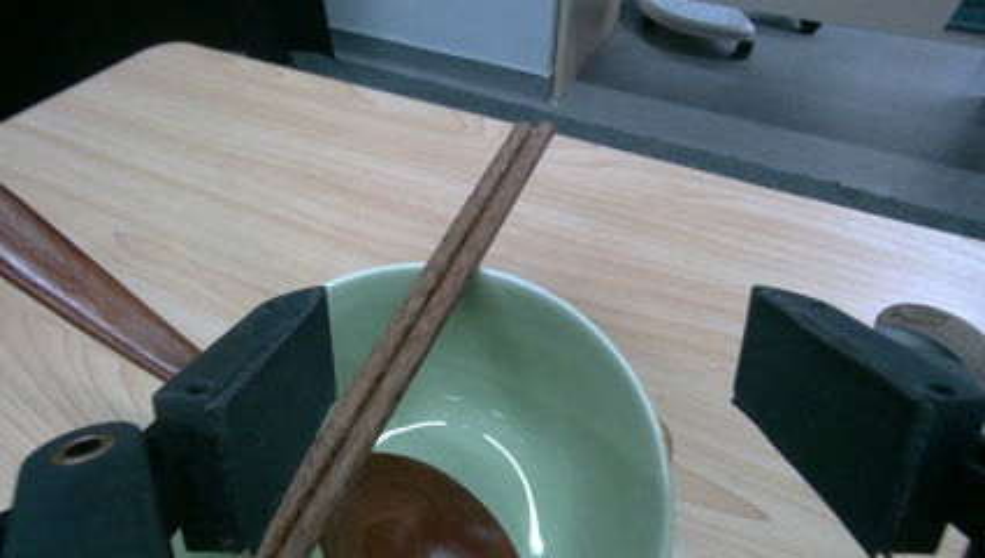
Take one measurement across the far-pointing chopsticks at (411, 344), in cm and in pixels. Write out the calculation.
True size: about 1.2 cm
Edges: (387, 330), (425, 352)
Size in pixels = sqrt((425 - 387)^2 + (352 - 330)^2) = 44 px
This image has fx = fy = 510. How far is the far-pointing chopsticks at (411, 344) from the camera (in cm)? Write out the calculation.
Distance from the camera = focal length * true size / size in pixels = 510 * 1.2 / 44 = 13.9 cm
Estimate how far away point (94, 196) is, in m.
0.286
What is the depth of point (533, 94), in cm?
146.7
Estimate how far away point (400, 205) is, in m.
0.279
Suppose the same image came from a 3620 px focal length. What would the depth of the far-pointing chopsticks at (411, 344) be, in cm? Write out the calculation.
Distance from the camera = focal length * true size / size in pixels = 3620 * 1.2 / 44 = 98.7 cm
